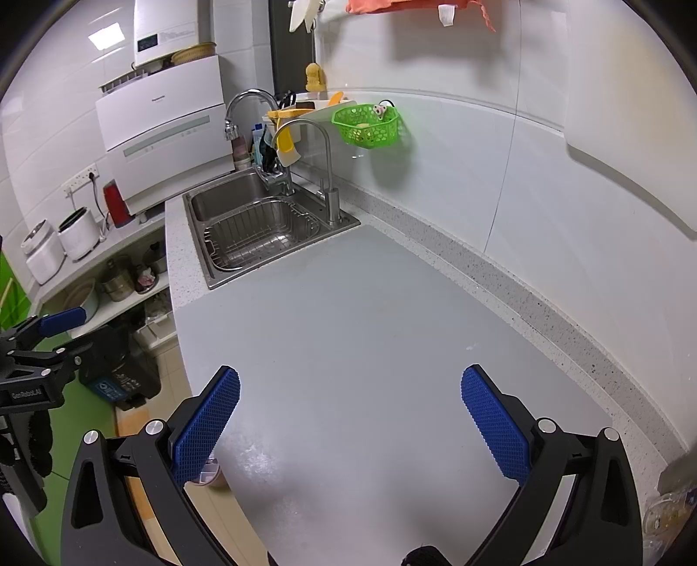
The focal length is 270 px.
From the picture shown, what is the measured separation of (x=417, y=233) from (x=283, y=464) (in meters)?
0.516

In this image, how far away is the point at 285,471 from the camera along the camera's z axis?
0.273m

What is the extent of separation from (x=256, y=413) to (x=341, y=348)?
0.161 m

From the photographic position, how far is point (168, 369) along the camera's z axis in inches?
50.07

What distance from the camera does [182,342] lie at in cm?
41.3

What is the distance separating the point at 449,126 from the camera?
384 mm

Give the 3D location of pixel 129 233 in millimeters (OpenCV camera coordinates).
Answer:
(-1018, -290, 889)

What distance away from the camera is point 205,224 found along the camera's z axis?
0.743m

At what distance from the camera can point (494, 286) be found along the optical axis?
1.506ft

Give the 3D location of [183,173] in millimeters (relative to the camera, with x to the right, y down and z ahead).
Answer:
(-727, -532, 907)

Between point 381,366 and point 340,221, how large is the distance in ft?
1.379

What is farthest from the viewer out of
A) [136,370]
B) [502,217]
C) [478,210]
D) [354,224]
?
[136,370]

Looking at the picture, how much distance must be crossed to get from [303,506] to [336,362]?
0.211 metres

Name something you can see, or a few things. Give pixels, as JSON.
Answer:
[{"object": "clear crumpled wrapping", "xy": [667, 510]}]

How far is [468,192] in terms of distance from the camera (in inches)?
16.83

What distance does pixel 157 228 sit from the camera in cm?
95.6

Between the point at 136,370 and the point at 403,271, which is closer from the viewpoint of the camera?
the point at 403,271

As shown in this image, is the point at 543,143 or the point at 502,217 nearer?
the point at 543,143
